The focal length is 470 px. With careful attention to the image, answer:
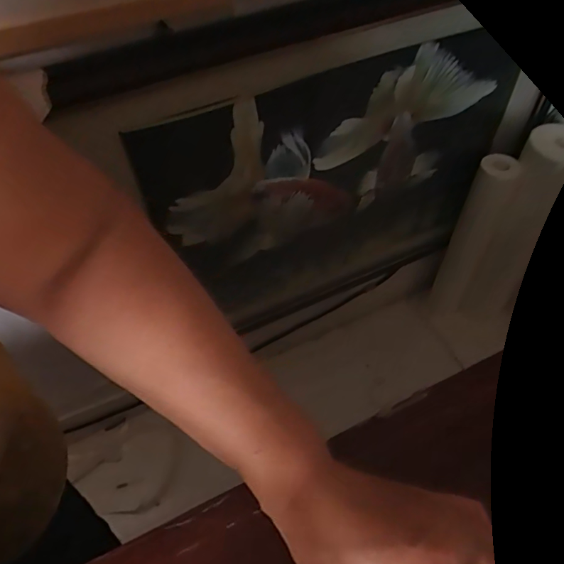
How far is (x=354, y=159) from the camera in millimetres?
840

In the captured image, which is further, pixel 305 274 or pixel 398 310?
pixel 398 310

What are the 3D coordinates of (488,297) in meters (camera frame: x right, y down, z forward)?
(0.555, 0.041, 1.273)

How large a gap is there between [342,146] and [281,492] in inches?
26.17

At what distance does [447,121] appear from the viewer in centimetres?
86.5

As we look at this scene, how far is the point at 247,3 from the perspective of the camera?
21.72 inches

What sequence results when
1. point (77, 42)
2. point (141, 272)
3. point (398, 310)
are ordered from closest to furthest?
point (141, 272) → point (77, 42) → point (398, 310)

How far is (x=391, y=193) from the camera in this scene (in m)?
0.961

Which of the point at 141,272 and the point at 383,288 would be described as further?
the point at 383,288

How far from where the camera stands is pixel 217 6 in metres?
0.542

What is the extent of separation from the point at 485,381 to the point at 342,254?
2.229 ft

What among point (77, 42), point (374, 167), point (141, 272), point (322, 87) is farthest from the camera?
point (374, 167)

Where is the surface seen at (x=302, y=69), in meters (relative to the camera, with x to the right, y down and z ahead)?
(0.028, -0.298, 0.663)

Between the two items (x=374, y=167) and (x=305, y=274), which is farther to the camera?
(x=305, y=274)

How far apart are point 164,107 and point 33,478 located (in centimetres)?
44.9

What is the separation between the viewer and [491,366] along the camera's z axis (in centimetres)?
35.1

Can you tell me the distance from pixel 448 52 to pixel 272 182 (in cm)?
34.3

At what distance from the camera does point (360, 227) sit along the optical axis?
0.989 metres

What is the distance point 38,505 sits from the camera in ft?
1.569

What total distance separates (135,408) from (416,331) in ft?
2.619

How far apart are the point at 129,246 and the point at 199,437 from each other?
0.116 m

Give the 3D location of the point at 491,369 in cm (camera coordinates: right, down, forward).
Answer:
(15.4, 6.5, 34.8)

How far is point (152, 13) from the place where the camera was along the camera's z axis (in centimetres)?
50.3
